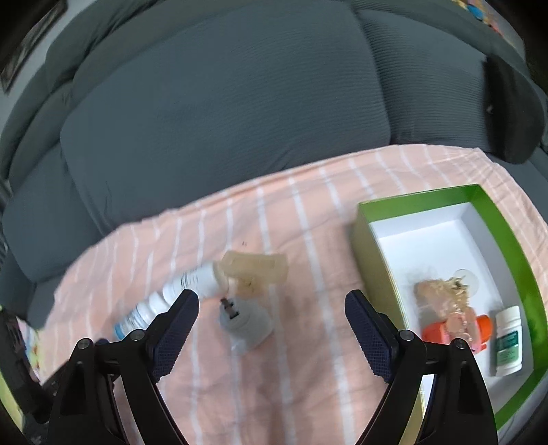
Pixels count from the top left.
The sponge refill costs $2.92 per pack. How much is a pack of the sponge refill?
A pack of the sponge refill costs $2.92.
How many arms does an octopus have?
Eight arms
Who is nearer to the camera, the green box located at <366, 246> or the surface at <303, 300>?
the green box located at <366, 246>
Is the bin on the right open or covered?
Open
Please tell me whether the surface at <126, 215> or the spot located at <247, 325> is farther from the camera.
the surface at <126, 215>
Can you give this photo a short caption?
A robot gripper reaches over a sofa with a striped cover, where small items lie beside an open bin.
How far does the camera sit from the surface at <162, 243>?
about 32.8 cm
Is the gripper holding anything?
No, the gripper's dark fingers are apart with nothing held between them.
